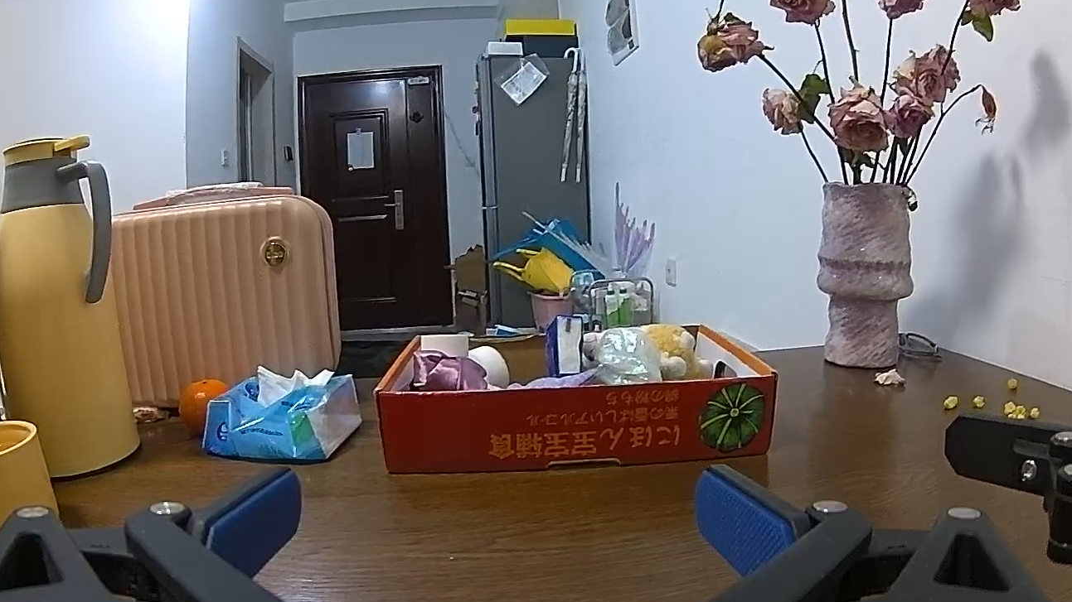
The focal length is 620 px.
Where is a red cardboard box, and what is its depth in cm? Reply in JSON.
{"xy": [574, 433], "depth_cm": 48.5}
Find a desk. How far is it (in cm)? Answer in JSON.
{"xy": [504, 561], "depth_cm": 36.0}
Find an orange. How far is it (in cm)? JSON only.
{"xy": [201, 402], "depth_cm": 57.4}
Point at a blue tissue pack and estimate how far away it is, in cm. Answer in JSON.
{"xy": [284, 415], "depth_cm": 52.9}
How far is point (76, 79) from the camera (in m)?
2.430
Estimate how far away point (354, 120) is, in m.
4.770
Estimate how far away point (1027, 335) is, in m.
0.609
